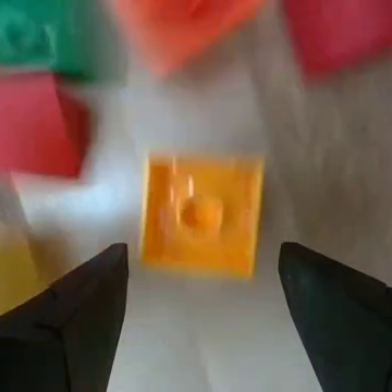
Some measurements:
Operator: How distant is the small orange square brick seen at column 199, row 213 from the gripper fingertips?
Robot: roughly 16 millimetres
